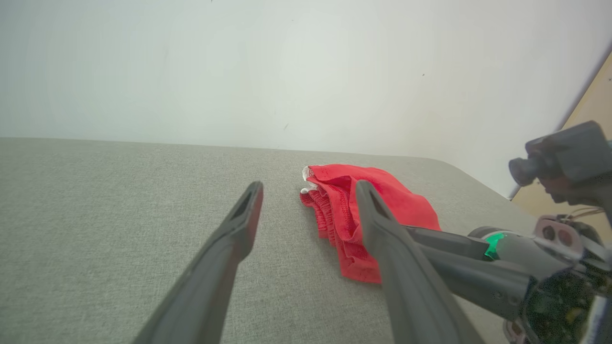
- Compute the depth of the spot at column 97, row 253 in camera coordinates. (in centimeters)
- Around 19.0 centimeters.
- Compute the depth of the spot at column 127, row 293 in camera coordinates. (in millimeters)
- 171 millimeters.
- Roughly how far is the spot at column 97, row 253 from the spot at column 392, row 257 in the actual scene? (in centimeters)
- Close to 24.1 centimeters.
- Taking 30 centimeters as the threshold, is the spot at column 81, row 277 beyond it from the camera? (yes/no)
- No
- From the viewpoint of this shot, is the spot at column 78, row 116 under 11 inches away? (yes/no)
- No
